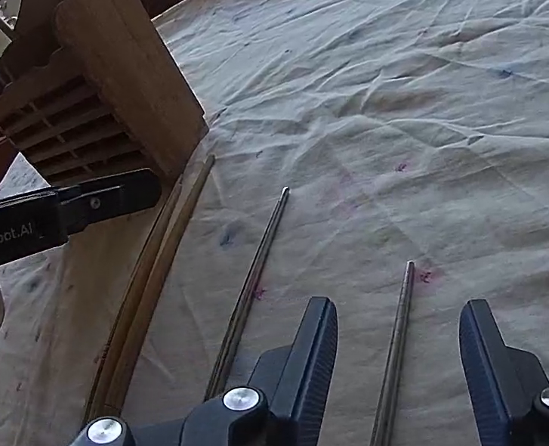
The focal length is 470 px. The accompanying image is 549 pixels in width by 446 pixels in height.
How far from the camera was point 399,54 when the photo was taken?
0.274 m

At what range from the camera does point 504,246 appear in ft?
0.514

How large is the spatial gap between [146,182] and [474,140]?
0.513 ft

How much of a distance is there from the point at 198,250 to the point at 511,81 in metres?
0.187

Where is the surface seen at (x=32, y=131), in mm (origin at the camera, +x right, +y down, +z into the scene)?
(-186, -62, 313)

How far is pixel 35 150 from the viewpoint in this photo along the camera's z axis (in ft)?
1.087

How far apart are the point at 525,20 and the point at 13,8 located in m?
1.906

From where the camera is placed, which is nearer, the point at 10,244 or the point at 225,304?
the point at 10,244

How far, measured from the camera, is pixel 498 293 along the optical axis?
0.147 metres

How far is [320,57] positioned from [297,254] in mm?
175

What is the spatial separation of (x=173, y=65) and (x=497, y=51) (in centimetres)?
21.0

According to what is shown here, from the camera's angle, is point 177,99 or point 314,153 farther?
point 177,99

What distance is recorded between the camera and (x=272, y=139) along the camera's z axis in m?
0.281

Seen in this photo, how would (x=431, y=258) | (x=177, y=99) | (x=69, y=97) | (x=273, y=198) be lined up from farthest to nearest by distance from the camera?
(x=177, y=99), (x=69, y=97), (x=273, y=198), (x=431, y=258)

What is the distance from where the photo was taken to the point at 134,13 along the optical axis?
269 millimetres

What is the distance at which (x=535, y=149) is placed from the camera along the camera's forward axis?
173 millimetres

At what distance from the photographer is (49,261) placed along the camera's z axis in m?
0.334

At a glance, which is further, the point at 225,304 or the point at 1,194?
the point at 1,194

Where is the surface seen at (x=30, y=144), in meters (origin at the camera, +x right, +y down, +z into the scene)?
(-0.196, -0.056, 0.328)

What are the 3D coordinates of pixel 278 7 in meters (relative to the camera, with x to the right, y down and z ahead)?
(-0.005, -0.217, 0.439)

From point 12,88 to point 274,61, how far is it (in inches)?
7.97

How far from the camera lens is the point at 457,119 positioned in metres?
0.211

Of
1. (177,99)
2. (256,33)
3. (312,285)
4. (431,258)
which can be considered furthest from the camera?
(256,33)
